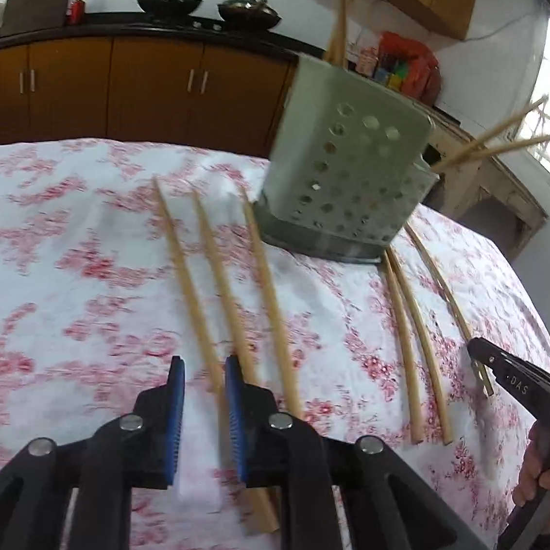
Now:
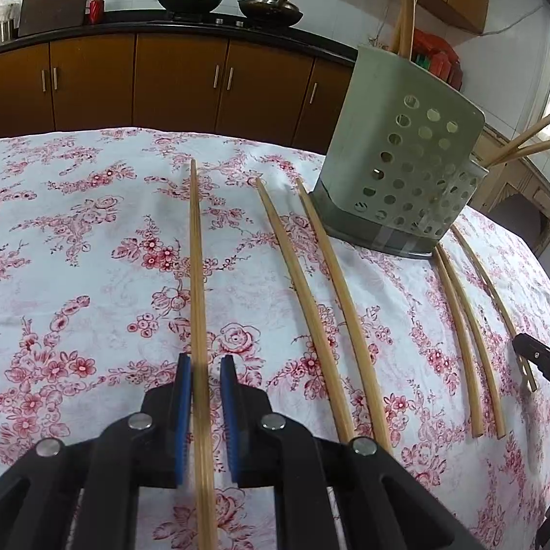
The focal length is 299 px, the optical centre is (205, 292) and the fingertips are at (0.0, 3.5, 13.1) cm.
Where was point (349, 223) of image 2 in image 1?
[286, 231]
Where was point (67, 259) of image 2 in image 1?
[18, 269]
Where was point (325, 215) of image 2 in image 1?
[263, 224]
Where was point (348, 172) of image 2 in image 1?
[284, 181]
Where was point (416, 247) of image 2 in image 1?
[361, 252]
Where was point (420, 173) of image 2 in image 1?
[358, 181]
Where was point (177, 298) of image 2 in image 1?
[109, 305]
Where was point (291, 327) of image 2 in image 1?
[213, 332]
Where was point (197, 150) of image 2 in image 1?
[150, 161]
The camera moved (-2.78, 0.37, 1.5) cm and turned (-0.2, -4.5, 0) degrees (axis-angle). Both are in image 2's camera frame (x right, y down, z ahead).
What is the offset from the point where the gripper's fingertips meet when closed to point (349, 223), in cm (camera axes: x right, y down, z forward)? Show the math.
Same point in image 1: (286, 231)
Lens distortion: too large to triangulate
Depth: about 20.3 cm
Right of the camera: about 10.9 cm
Down from the camera: about -5.2 cm
Offset = (right, down, depth) - fingertips = (10.9, -5.2, 20.3) - (0.0, 3.5, 13.1) = (10.9, -8.7, 7.2) cm
Between the fingers? no
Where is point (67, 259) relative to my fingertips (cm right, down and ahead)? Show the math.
Same point in image 1: (18, 269)
Lens distortion: too large to triangulate
Depth: about 16.3 cm
Right of the camera: about -8.2 cm
Down from the camera: about -2.0 cm
Offset = (right, down, depth) - fingertips = (-8.2, -2.0, 16.3) - (0.0, 3.5, 13.1) = (-8.2, -5.5, 3.2) cm
Between the fingers? no
